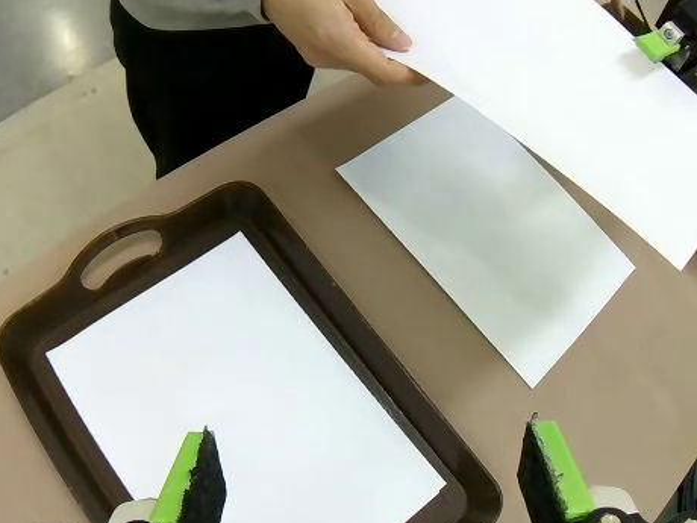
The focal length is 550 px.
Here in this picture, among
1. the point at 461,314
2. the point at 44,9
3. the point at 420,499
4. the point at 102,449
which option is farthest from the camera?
the point at 44,9

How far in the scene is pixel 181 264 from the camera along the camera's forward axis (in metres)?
0.485

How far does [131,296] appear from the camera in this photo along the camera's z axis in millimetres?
463

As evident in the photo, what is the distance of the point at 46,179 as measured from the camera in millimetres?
1431

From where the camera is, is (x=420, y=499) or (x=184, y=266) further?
(x=184, y=266)

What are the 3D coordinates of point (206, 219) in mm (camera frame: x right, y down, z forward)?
(-133, -40, 501)

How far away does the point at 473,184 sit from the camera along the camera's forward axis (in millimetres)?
584

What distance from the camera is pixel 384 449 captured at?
45.0cm

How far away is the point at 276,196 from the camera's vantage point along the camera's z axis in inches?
21.05

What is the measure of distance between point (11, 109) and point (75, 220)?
0.526 m

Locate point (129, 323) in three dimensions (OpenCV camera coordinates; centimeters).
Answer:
(-19.3, 5.4, 45.4)

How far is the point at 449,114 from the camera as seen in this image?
620 mm

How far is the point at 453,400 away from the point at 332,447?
12.1 cm

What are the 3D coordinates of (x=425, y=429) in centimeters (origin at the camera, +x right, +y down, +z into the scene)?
(6.6, 14.6, 45.7)

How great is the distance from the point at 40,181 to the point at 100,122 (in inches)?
10.51

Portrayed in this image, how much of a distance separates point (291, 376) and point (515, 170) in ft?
1.137

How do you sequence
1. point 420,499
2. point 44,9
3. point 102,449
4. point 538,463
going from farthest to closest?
point 44,9 → point 420,499 → point 102,449 → point 538,463

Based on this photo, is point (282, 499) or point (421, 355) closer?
point (282, 499)

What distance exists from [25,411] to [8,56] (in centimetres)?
175.6

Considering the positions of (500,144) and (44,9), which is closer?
(500,144)

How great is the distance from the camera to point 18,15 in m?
1.689

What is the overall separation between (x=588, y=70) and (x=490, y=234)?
213 mm

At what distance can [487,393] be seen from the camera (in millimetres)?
491
